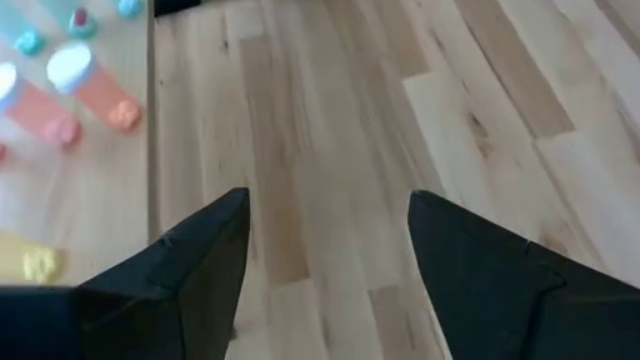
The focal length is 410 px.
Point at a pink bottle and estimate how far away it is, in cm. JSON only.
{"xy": [6, 95], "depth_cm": 22.0}
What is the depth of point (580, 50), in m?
0.40
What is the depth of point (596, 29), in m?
0.41
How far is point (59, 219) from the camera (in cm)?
24.6
